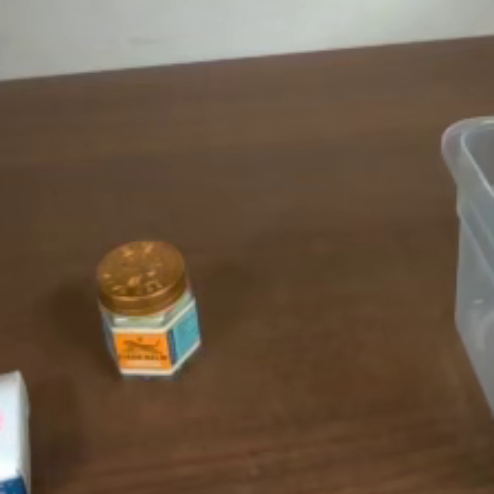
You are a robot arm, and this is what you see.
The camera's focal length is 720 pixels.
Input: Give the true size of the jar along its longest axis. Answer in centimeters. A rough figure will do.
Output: around 6 cm
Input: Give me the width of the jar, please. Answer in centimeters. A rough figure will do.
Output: around 4 cm
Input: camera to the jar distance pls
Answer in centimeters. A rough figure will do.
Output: around 29 cm
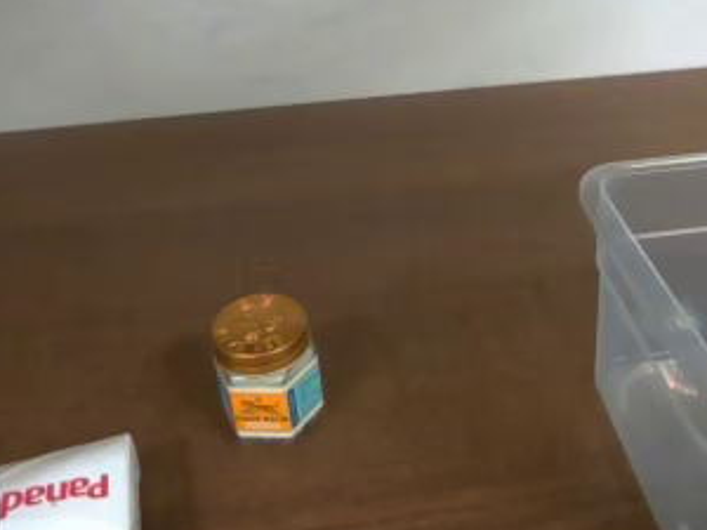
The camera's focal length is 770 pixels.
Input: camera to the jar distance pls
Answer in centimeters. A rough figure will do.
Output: around 30 cm
